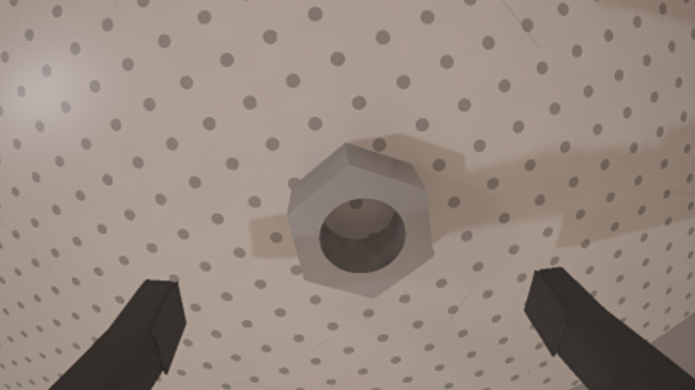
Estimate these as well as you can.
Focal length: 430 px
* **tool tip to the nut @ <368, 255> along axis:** 1.6 centimeters
